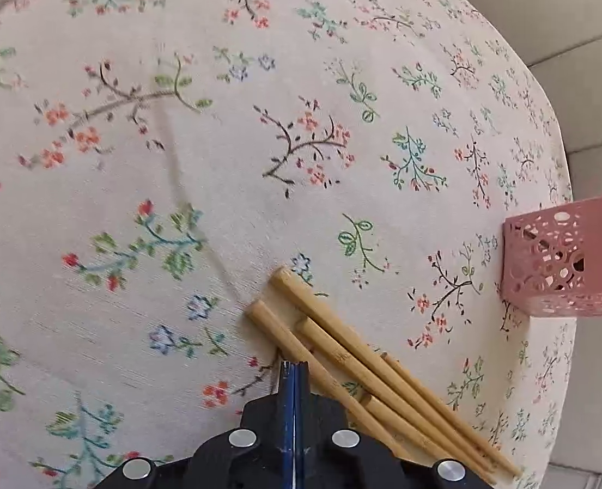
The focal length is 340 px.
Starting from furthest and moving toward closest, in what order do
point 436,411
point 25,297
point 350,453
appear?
point 436,411, point 25,297, point 350,453

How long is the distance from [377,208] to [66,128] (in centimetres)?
15.2

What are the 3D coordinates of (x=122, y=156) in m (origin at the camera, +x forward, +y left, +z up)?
(0.117, 0.070, 0.037)

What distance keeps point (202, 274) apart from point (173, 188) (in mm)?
36

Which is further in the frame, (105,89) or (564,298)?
(564,298)

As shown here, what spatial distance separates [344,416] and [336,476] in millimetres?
27

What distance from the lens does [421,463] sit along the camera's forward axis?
160 mm

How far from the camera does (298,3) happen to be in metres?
0.179

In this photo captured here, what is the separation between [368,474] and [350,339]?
0.088 m

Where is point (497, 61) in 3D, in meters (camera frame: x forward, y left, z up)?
(0.304, -0.228, 0.225)

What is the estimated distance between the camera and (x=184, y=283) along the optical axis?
0.120 meters

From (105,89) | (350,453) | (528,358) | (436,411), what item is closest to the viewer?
(350,453)

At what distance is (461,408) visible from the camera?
0.602ft

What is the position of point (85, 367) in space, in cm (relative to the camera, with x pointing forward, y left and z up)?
(9.7, 7.8, -4.1)

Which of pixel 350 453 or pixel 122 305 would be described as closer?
pixel 350 453

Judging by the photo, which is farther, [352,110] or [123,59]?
[352,110]

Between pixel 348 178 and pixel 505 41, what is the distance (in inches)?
15.42

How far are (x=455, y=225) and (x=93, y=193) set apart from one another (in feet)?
0.668

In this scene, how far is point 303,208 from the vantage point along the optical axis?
0.495 ft

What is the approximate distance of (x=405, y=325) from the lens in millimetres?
169

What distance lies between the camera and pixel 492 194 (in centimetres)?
23.9

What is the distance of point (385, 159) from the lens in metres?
0.183

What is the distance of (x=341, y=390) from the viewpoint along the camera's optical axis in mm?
139
